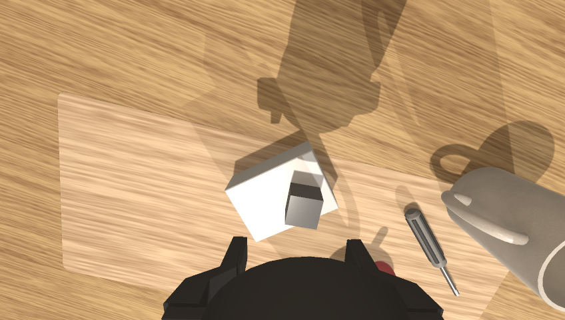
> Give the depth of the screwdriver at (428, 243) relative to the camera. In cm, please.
Its depth is about 26.7 cm.
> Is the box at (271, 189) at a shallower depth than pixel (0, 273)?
Yes.
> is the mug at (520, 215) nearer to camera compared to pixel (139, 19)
Yes.
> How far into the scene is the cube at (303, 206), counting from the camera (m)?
I'd say 0.204 m.
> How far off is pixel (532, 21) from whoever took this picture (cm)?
Maybe 21.8 cm.
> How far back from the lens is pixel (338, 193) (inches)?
It's roughly 10.6 in from the lens.
